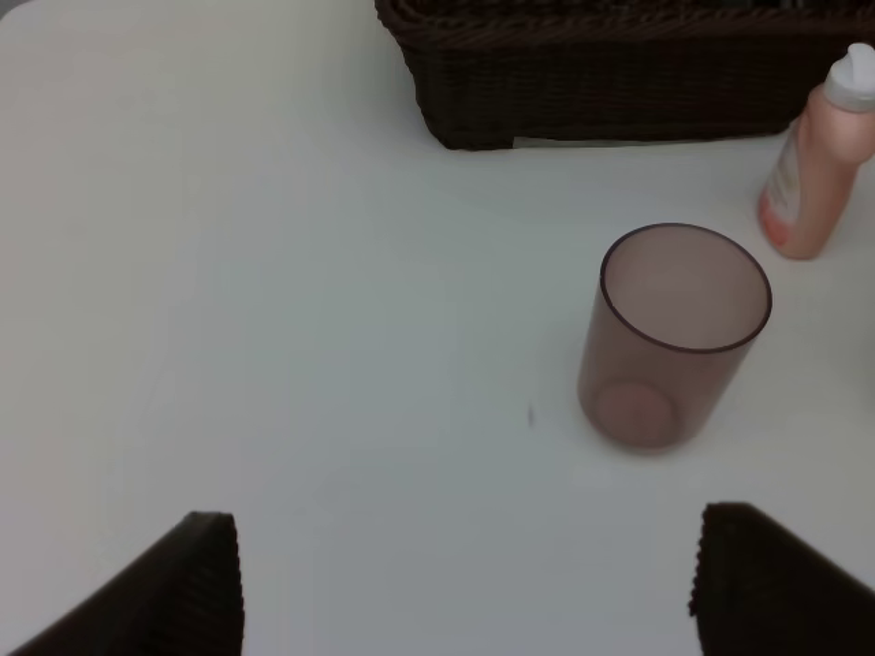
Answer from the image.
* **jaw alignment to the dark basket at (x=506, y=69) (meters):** right by 0.033, up by 0.030
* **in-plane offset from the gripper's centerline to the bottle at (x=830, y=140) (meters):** right by 0.191, up by 0.001
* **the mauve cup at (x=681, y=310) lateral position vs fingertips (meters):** right by 0.105
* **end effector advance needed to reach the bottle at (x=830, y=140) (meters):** 0.320
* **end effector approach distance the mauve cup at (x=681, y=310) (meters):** 0.248
